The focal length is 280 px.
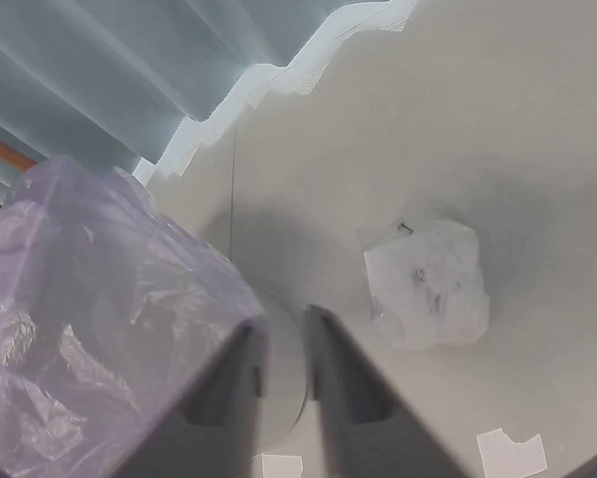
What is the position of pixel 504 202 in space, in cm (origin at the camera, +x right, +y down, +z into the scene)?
(17.7, -2.3, 21.2)

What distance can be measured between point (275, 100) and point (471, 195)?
1.248 feet

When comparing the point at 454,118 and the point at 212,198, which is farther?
the point at 212,198

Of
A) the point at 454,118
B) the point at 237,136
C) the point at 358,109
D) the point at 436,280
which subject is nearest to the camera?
the point at 436,280

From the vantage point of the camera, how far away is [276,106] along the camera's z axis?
0.465 m

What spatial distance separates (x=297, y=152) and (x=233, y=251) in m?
0.163

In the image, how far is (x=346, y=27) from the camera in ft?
1.447

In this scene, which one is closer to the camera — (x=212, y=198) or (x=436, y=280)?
(x=436, y=280)

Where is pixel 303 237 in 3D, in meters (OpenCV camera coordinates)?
(0.006, -0.002, 0.326)

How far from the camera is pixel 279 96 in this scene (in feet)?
1.550

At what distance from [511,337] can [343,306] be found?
0.472 ft

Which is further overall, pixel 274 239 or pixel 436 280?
pixel 274 239

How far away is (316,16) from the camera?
423mm

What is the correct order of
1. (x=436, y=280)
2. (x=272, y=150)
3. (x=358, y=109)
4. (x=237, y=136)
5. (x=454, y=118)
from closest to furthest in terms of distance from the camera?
(x=436, y=280)
(x=454, y=118)
(x=358, y=109)
(x=272, y=150)
(x=237, y=136)

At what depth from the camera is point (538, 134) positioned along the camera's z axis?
0.205m

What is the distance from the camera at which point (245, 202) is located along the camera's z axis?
0.408 meters

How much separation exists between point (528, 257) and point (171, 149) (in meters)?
0.685

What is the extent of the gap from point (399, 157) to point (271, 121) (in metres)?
0.255

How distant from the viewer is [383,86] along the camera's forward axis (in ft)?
1.103

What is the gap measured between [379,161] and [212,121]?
15.74 inches

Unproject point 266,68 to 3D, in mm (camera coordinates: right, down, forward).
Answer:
(-67, -349, 515)

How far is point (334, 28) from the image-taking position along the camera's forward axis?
448 mm

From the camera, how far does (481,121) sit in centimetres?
24.3
